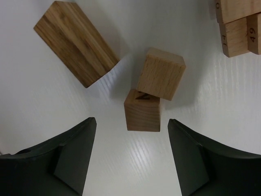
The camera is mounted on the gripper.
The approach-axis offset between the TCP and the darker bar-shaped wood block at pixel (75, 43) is 2.7 cm.
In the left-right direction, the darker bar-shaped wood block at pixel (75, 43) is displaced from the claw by 3.9 cm left.
